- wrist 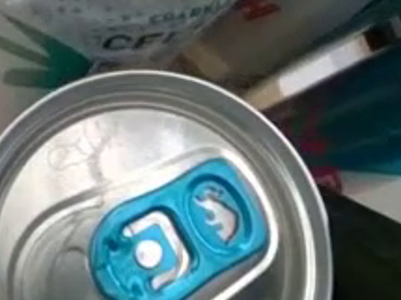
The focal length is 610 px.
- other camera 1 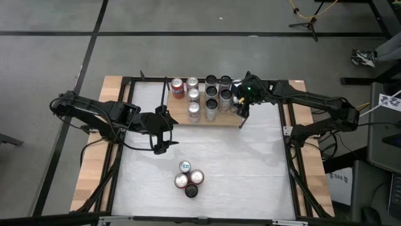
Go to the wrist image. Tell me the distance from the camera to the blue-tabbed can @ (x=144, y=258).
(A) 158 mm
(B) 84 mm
B
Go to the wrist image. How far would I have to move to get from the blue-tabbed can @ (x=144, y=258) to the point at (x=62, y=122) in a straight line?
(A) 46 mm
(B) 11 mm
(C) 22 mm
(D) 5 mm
C
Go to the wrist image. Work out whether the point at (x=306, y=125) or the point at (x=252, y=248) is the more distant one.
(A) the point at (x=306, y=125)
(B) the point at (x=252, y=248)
A
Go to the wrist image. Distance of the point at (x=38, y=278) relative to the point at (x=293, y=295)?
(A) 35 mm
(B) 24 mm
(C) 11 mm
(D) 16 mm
A
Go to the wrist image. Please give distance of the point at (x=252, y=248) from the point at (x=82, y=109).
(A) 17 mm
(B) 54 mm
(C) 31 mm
C
